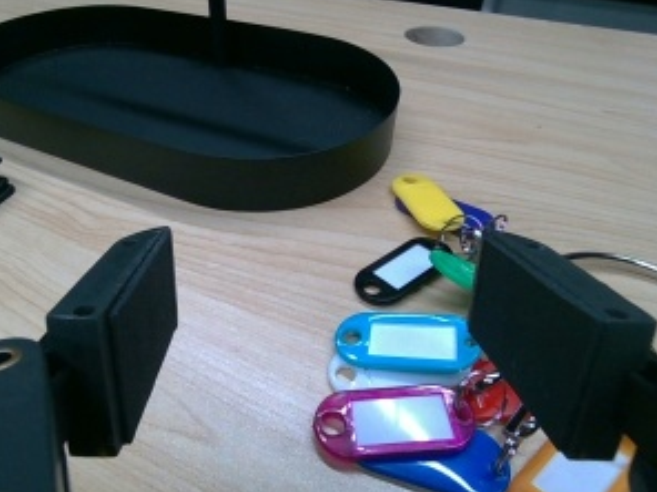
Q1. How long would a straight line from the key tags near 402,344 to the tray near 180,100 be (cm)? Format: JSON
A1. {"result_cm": 22.8}

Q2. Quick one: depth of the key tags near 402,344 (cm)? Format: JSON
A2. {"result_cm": 16.4}

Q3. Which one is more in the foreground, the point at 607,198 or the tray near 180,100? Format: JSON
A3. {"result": "point at 607,198"}

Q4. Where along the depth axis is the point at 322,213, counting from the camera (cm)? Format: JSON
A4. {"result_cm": 23.1}

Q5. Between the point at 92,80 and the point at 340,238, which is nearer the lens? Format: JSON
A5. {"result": "point at 340,238"}

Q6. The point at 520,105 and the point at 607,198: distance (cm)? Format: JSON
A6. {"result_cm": 10.1}

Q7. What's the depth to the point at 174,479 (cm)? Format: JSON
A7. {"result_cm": 13.6}

